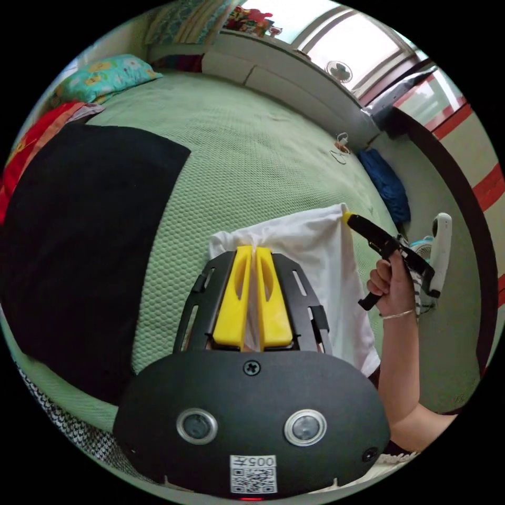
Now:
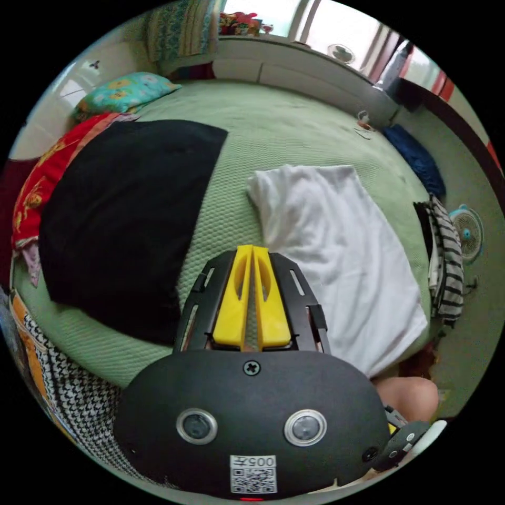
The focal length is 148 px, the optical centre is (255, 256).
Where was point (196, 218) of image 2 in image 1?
[140, 289]
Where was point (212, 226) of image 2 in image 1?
[159, 300]
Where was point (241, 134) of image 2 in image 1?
[206, 155]
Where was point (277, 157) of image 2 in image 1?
[243, 194]
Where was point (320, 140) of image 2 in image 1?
[295, 169]
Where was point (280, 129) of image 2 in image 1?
[253, 151]
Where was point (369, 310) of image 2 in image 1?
hidden
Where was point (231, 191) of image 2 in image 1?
[181, 249]
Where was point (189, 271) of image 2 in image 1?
[140, 349]
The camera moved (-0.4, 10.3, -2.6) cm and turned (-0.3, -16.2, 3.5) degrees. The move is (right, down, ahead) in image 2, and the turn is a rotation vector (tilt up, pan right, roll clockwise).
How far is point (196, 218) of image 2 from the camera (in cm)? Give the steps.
Match in image 1: (140, 289)
Lens distortion: too large to triangulate
Depth by eye ≈ 20.5 cm
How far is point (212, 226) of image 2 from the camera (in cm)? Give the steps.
Match in image 1: (159, 300)
Lens distortion: too large to triangulate
Depth by eye ≈ 21.1 cm
